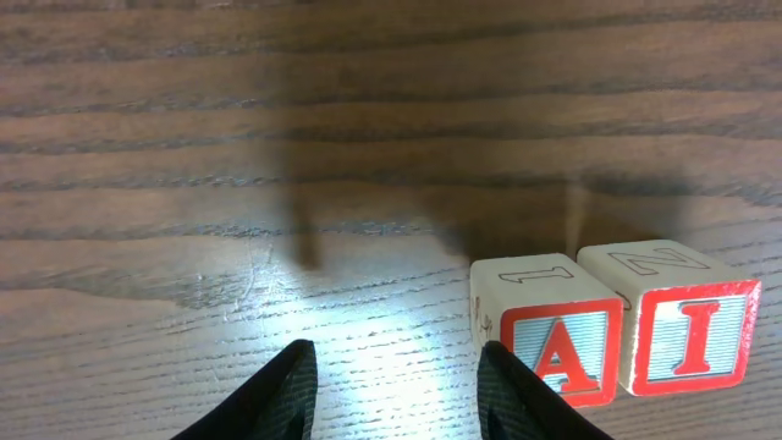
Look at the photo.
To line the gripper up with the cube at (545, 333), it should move 0.037 m to the right and 0.008 m up.
